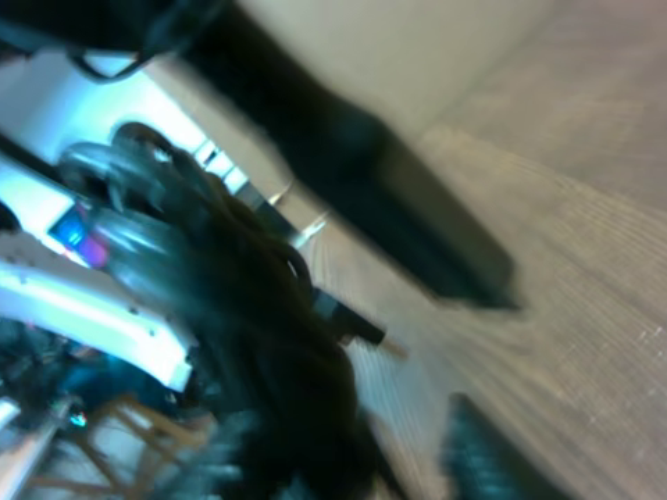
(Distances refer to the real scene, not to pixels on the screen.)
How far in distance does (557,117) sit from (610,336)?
15.32 inches

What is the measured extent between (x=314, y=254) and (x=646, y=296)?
62.0 cm

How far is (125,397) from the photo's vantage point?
1.645m

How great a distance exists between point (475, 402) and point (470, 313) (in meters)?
0.104

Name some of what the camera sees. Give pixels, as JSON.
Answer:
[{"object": "dark cable mass", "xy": [259, 334]}]

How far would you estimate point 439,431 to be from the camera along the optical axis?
1.233 ft

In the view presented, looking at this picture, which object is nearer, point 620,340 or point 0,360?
point 620,340

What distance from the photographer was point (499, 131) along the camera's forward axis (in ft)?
2.291

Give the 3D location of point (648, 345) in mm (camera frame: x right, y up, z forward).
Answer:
(221, -67, 297)

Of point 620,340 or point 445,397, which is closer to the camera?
point 620,340

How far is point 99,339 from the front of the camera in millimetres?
414

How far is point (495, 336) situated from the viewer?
0.405 meters

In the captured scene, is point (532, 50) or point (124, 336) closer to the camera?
point (124, 336)

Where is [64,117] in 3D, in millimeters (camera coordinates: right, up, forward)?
(-1790, 890, 3165)

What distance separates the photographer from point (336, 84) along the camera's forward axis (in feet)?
2.942

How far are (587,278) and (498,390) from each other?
4.93 inches

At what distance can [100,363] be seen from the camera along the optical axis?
1643mm

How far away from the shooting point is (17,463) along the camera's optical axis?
4.700ft
